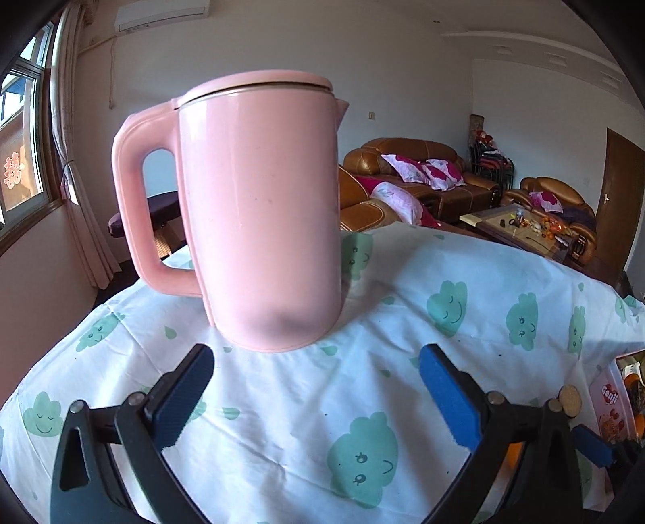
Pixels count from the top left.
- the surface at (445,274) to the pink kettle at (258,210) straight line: 194 mm
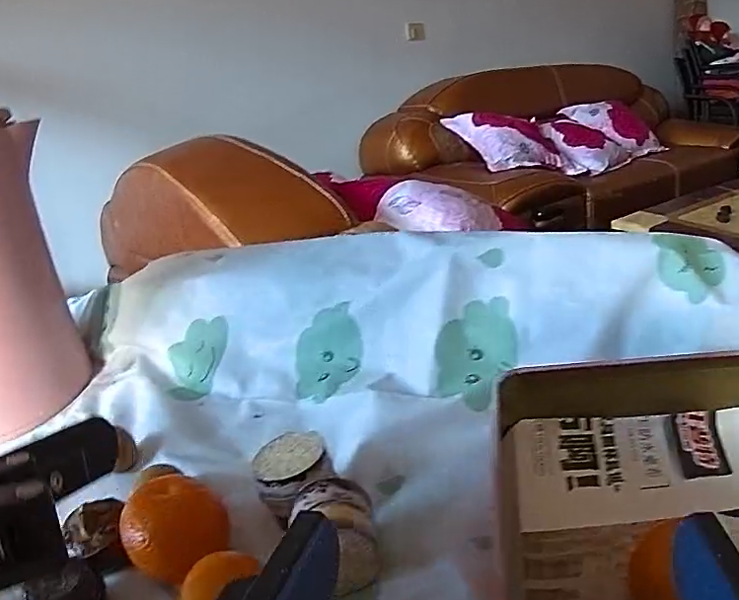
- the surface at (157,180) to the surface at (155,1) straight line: 1242 mm
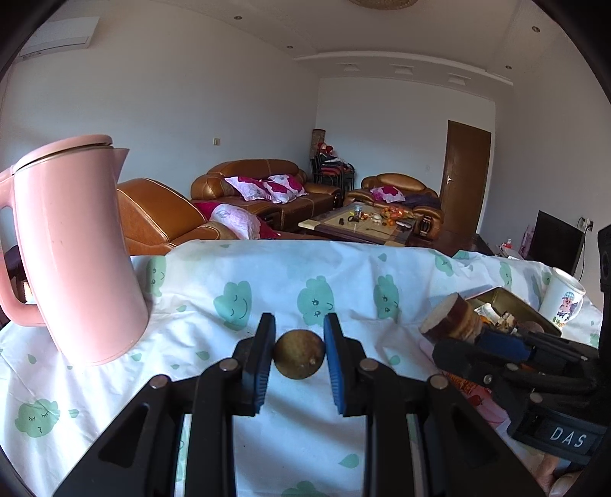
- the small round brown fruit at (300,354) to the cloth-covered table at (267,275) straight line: 183 mm
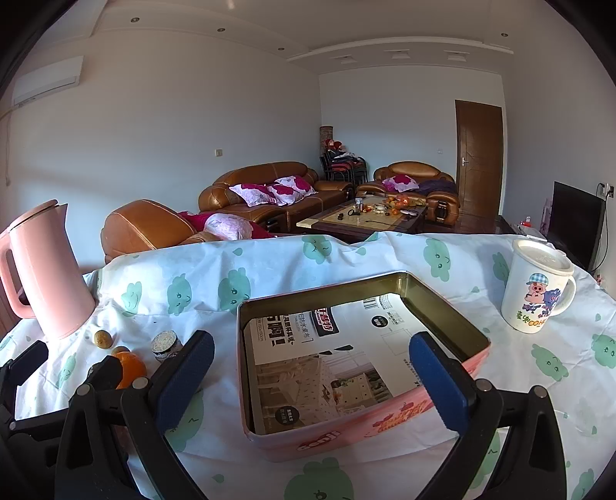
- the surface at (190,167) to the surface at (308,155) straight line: 2334 mm
